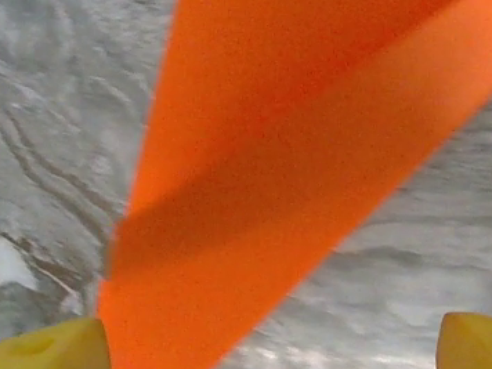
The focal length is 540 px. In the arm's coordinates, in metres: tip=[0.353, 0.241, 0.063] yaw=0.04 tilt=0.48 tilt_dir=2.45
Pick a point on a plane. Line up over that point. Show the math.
Plane: pixel (307, 180)
Going straight down, the gripper lands at: (339, 258)
Gap right in the picture ≈ -0.006 m
Gap up in the picture ≈ 0.020 m
Picture right, in the arm's axes = (cos(yaw), sin(yaw)) = (cos(0.04), sin(0.04)) = (0.999, 0.040)
Picture up, in the arm's axes = (-sin(yaw), cos(yaw)) = (-0.040, 0.999)
Move = gap right × picture right + gap up × picture up = -0.006 × (0.999, 0.040) + 0.020 × (-0.040, 0.999) = (-0.007, 0.020) m
New position = tip + move = (0.353, 0.241) + (-0.007, 0.020) = (0.346, 0.261) m
Length of the move = √((-0.007)² + 0.020²) = 0.021 m
Lined up before the move (within 0.02 m)? 0.021 ≥ 0.02, so no
